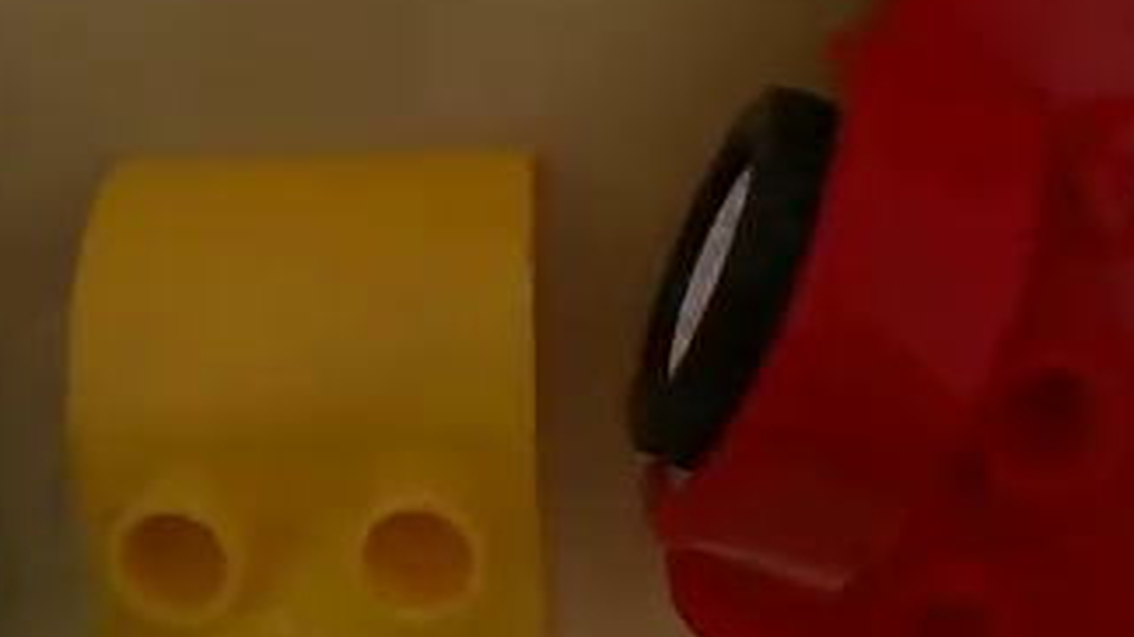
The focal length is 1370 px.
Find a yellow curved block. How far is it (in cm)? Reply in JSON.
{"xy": [306, 330], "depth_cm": 9.2}
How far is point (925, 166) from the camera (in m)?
0.080
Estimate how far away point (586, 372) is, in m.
0.111
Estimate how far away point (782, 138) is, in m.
0.083
